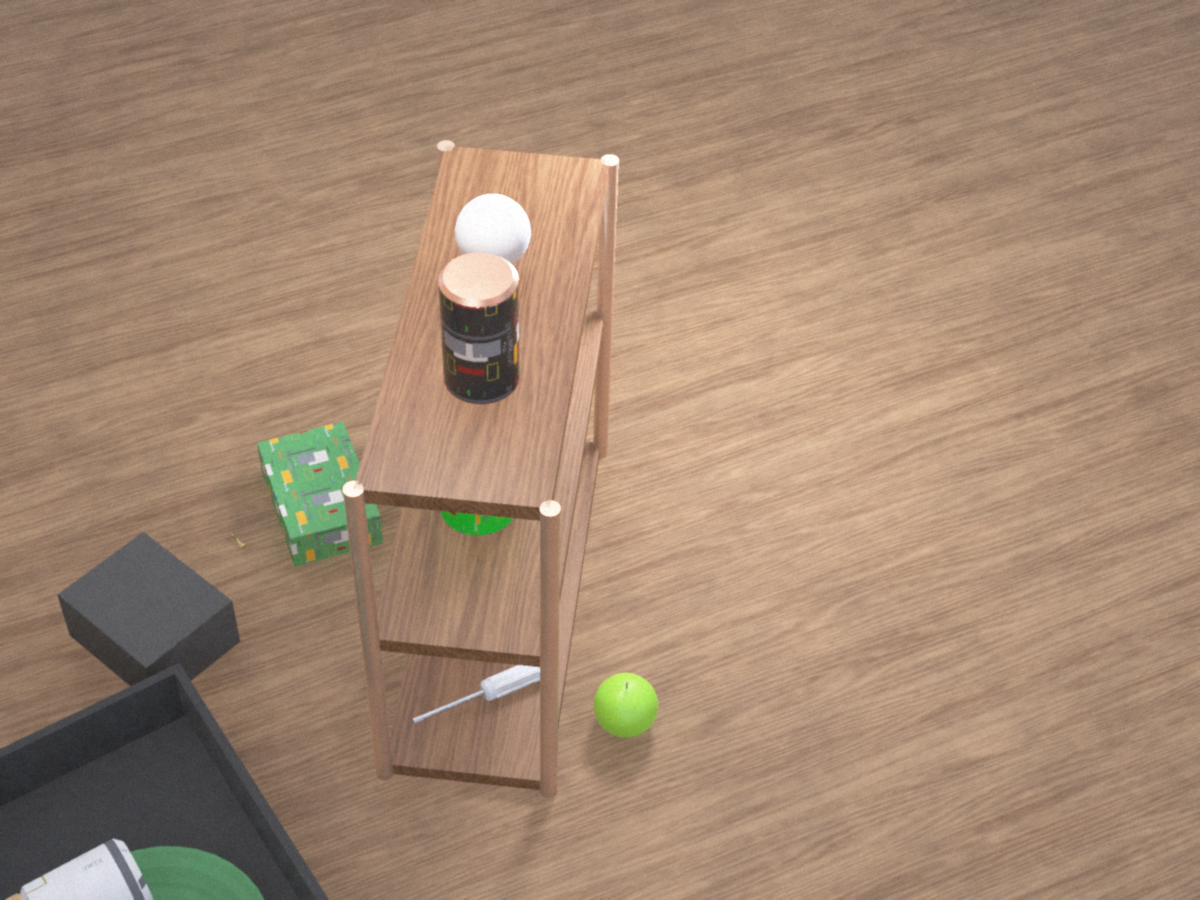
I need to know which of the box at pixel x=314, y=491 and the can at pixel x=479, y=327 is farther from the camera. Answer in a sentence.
Given the box at pixel x=314, y=491 and the can at pixel x=479, y=327, the farther one from the lens is the box.
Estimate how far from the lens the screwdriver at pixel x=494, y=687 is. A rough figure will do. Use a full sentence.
The camera's distance to the screwdriver at pixel x=494, y=687 comes out to 1.9 meters.
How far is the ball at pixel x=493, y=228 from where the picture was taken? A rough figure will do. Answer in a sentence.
In camera coordinates, the ball at pixel x=493, y=228 has a depth of 1.7 meters.
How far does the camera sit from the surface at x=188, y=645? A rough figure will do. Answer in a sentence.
The picture puts the surface at x=188, y=645 at a depth of 1.9 meters.
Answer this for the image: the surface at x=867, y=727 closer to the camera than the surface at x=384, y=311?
yes
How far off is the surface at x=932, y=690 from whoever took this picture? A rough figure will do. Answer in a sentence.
From the viewpoint of this photo, the surface at x=932, y=690 is 1.9 meters away.
